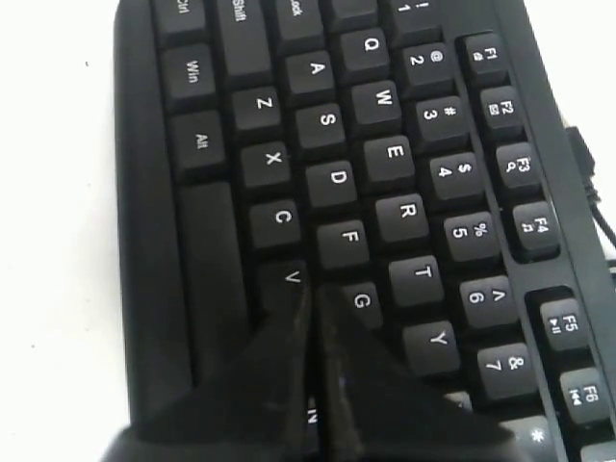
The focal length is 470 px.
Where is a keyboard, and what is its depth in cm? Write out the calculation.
Location: (371, 146)
Edges: (119, 230), (594, 230)
Apparent span = 594 - 119 = 475 px
True span ~ 14.5 cm
Distance = focal length * true span / apparent span = 470 * 14.5 / 475 = 14.3 cm
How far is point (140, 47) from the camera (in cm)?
16.0
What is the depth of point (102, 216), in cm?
16.3
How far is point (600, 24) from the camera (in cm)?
18.6
